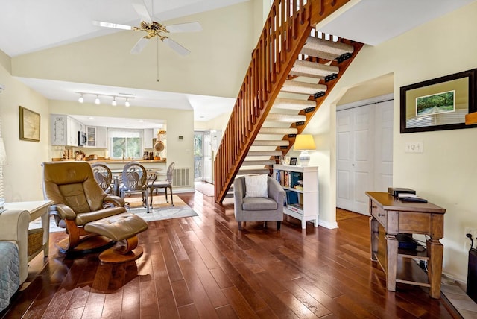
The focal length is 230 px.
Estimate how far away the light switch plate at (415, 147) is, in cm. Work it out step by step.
Opposite edges: (405, 147), (423, 147)
True size ~ 18.9 cm
Size in the image = 423 - 405 = 18 px
Depth = focal length * true size / size in the image = 230 * 18.9 / 18 = 241.5 cm
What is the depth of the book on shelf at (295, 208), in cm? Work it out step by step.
Opposite edges: (286, 204), (303, 210)
True size ~ 29.0 cm
Size in the image = sqrt((303 - 286)**2 + (210 - 204)**2) = 18 px
Depth = focal length * true size / size in the image = 230 * 29.0 / 18 = 370.6 cm
